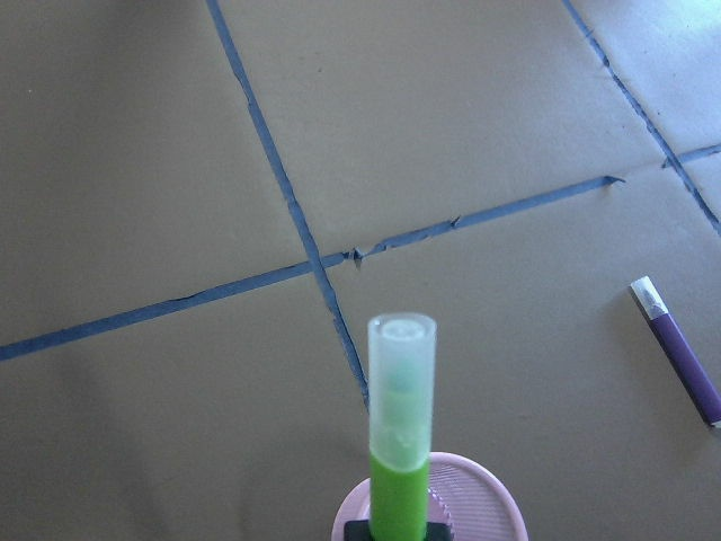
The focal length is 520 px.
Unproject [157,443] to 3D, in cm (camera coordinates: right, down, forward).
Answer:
(-13.2, 11.0, 34.0)

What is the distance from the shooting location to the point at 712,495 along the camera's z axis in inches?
15.76

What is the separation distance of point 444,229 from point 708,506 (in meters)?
0.294

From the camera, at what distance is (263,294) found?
15.56 inches

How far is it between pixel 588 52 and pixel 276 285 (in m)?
0.448

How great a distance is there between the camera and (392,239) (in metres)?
0.437

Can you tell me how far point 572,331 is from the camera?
17.14 inches

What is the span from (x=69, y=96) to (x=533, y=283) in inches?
16.43

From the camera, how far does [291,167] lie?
0.446m

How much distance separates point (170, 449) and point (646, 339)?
0.386 m

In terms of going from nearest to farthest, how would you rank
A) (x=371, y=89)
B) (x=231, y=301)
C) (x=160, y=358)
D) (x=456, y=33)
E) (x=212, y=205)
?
(x=160, y=358), (x=231, y=301), (x=212, y=205), (x=371, y=89), (x=456, y=33)

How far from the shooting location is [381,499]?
0.220 meters

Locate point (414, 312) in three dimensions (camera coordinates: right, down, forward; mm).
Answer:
(42, 31, 413)

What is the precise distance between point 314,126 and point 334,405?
0.804ft

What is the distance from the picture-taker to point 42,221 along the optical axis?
384mm

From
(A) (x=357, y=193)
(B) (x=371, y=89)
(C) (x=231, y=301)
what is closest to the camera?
(C) (x=231, y=301)

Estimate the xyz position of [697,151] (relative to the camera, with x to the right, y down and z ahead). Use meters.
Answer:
(0.357, -0.129, 0.553)

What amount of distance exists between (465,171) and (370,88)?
0.122 meters

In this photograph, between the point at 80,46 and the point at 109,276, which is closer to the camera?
the point at 109,276

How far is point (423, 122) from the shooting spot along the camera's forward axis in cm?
49.5

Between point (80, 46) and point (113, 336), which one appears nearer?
point (113, 336)

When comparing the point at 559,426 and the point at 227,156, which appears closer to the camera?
the point at 559,426

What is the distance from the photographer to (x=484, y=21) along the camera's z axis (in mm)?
569
